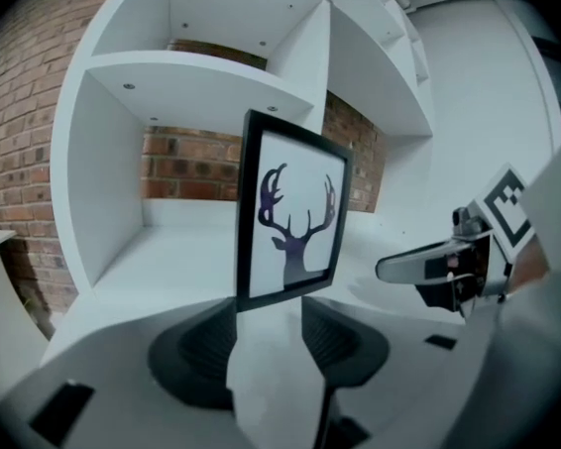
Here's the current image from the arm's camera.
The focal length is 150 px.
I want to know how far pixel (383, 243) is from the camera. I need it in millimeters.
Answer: About 491 mm from the camera.
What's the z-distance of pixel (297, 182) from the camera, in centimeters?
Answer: It's about 15.6 cm away.
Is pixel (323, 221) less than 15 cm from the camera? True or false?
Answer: false
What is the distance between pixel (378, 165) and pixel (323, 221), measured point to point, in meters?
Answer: Roughly 0.876 m.
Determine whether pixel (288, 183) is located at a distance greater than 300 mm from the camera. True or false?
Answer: false
